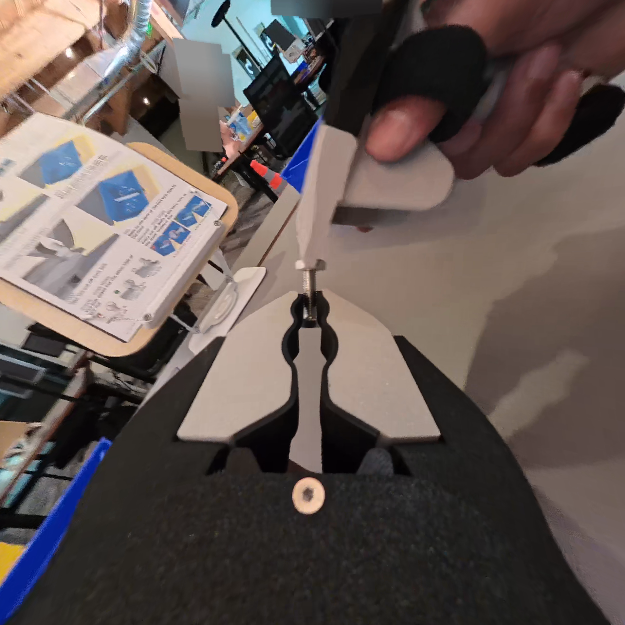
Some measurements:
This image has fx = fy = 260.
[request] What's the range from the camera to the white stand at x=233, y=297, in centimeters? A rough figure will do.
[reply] 57 cm
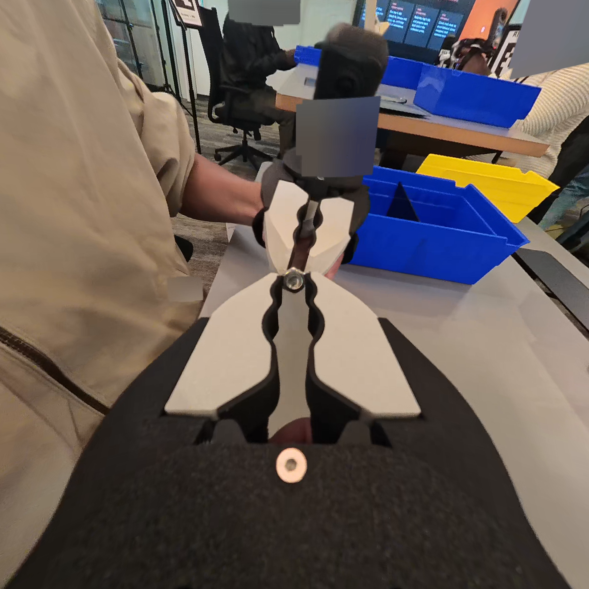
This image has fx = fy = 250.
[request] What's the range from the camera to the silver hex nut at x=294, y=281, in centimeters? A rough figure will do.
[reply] 14 cm
